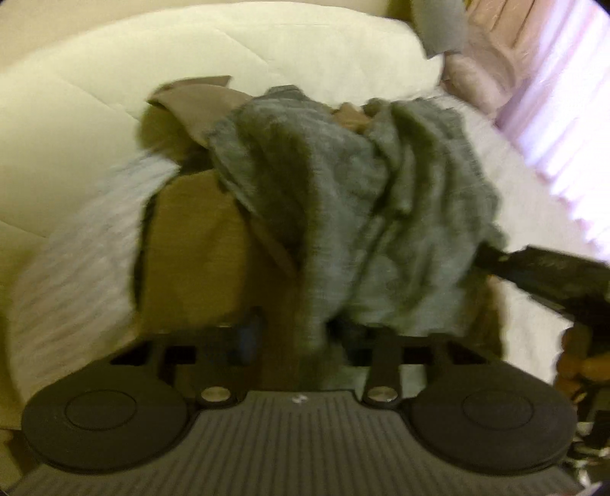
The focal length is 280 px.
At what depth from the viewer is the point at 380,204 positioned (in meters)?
0.174

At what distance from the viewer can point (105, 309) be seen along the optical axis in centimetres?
21.6

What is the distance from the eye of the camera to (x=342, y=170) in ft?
0.506

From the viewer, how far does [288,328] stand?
160mm

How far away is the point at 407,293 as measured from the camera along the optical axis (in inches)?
6.39

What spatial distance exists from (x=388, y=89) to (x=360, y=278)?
662mm

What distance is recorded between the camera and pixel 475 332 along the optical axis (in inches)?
9.36

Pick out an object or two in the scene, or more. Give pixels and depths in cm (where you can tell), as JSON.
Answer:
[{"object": "pink curtain", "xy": [564, 114]}, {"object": "cream quilted cushion", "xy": [114, 95], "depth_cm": 21.6}, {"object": "grey knitted garment", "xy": [343, 198], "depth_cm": 14.7}]

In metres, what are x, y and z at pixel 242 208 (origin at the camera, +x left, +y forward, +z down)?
(0.040, 0.174, -0.026)

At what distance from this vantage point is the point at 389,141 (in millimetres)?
176

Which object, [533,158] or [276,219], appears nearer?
[276,219]

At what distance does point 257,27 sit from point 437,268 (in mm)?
411

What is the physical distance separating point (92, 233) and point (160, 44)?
9.14 inches

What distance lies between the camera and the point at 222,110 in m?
0.217

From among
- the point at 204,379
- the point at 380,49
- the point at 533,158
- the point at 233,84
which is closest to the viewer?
the point at 204,379

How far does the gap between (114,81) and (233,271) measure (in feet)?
0.841

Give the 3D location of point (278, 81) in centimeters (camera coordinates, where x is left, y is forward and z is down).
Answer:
(4.2, 38.7, -26.5)

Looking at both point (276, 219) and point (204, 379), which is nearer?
point (204, 379)
